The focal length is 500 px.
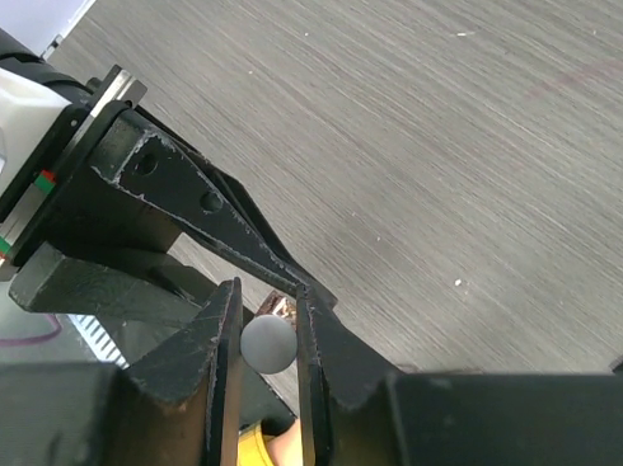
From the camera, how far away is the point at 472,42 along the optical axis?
0.48m

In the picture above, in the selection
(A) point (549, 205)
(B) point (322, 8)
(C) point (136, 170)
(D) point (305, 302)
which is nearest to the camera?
(D) point (305, 302)

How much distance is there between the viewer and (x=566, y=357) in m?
0.41

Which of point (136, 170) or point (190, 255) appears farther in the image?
point (190, 255)

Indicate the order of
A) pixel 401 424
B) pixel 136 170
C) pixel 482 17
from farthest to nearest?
pixel 482 17 > pixel 136 170 > pixel 401 424

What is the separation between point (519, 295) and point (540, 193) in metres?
0.09

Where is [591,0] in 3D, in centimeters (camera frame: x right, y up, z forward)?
(25.2, 20.9, 46.0)

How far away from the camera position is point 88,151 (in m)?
0.15

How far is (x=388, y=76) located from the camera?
502 mm

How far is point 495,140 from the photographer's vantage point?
0.46 meters

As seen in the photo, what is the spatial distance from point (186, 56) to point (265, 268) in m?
0.46

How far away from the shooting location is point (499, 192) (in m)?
0.45

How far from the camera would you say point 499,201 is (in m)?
0.45

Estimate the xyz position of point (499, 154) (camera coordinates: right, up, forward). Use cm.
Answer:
(16.8, 7.1, 45.6)

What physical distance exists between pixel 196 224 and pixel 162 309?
36 millimetres

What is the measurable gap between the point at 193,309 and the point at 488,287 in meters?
0.31

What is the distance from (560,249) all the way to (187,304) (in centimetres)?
34.7

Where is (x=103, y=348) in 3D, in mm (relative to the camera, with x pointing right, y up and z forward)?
(-230, -128, 536)

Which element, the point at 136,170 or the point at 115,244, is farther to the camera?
the point at 115,244

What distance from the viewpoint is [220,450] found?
0.232 feet

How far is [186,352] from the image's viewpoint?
8.7cm

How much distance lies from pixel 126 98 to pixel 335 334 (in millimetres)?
107

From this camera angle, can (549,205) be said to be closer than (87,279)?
No
